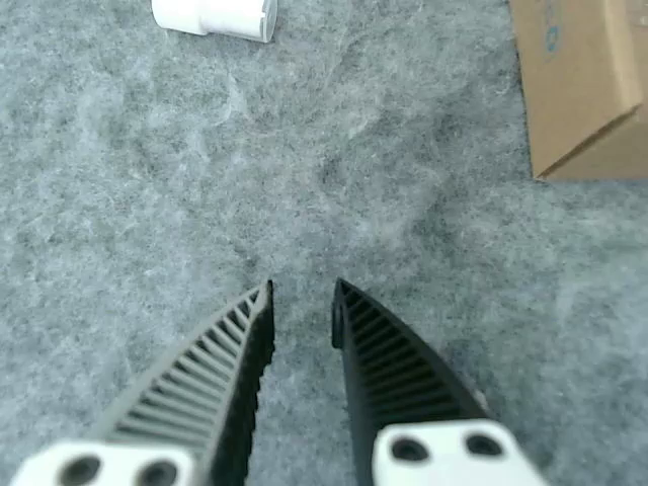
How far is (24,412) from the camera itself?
14.4 cm

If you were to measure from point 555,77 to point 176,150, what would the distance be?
122 mm

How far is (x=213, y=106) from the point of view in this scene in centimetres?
16.2

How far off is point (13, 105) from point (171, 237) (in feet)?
0.264

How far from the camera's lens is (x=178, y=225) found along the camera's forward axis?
15.3cm

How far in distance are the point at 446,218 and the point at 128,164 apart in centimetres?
11.0

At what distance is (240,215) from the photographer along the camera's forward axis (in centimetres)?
15.3

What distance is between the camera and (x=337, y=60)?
6.40 inches

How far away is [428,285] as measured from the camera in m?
0.144

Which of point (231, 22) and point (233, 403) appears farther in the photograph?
point (231, 22)

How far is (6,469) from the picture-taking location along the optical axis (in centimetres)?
14.1

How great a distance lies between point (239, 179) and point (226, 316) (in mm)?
57

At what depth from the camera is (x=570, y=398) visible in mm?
135

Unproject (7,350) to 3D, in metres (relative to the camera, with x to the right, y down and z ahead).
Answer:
(-0.103, 0.033, 0.149)

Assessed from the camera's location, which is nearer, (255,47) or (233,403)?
(233,403)

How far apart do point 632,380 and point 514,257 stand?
48 millimetres

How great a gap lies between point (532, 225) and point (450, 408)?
0.266 ft

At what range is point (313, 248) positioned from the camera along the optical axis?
149 mm

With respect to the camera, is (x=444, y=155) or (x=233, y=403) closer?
(x=233, y=403)

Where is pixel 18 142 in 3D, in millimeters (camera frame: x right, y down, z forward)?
(-109, -38, 164)

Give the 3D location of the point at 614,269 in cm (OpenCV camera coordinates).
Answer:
(9.0, 0.7, 14.2)
